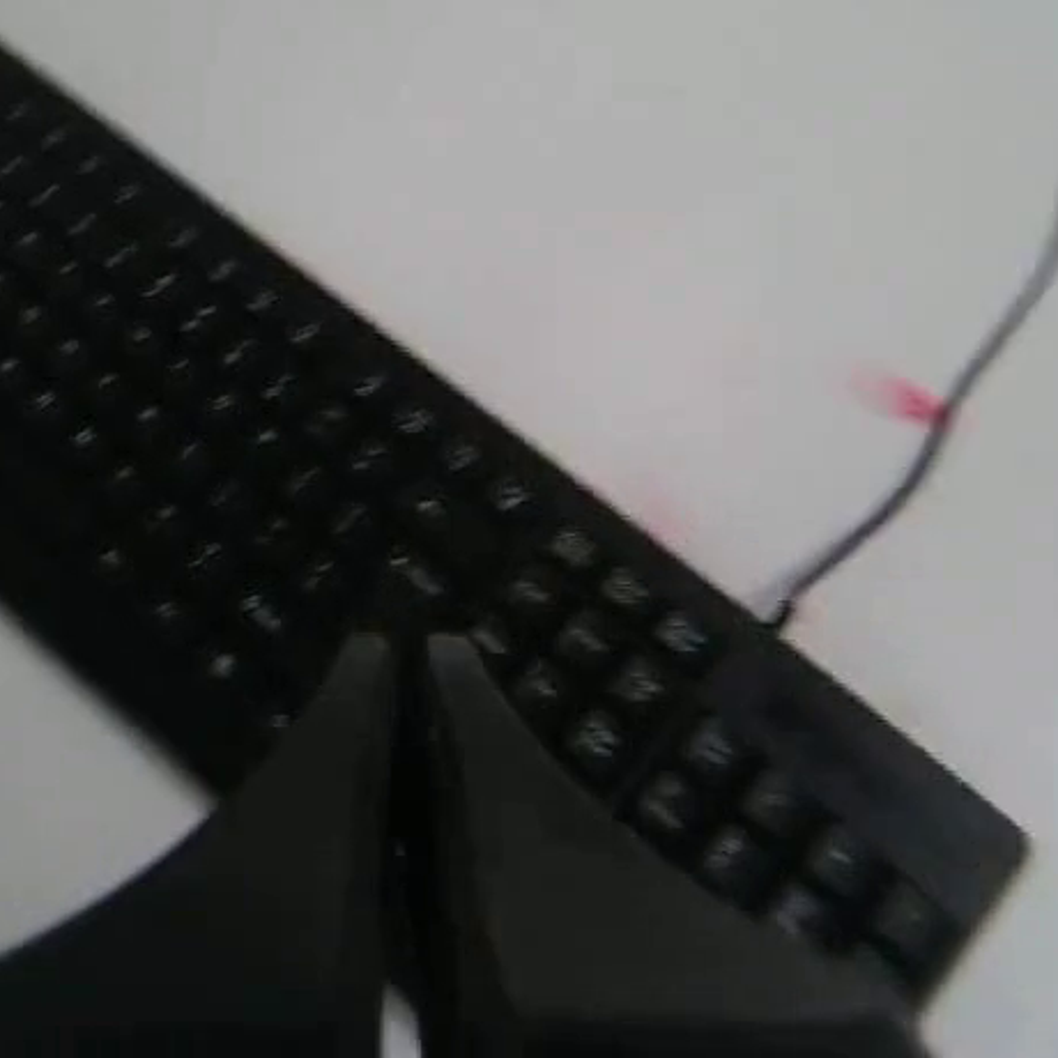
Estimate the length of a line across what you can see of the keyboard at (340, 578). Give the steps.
Actual span ≈ 13.7 cm
Edge pixels: (195, 769), (474, 403)
Span in pixels = √((474 - 195)² + (769 - 403)²) = 460 px
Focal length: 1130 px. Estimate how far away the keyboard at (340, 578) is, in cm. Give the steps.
Depth = focal length · actual span / span in pixels = 1130 · 13.7 / 460 = 33.7 cm
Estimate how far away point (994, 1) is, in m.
0.452
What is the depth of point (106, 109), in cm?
44.5
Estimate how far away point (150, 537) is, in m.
0.341
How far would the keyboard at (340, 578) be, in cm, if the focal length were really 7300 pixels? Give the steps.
Depth = focal length · actual span / span in pixels = 7300 · 13.7 / 460 = 217.4 cm
